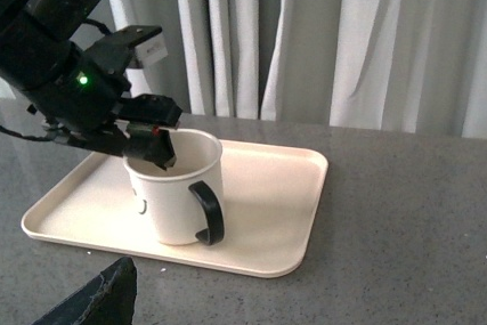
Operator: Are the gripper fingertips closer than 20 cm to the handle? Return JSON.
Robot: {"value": false}
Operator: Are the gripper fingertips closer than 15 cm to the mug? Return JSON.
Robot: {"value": false}
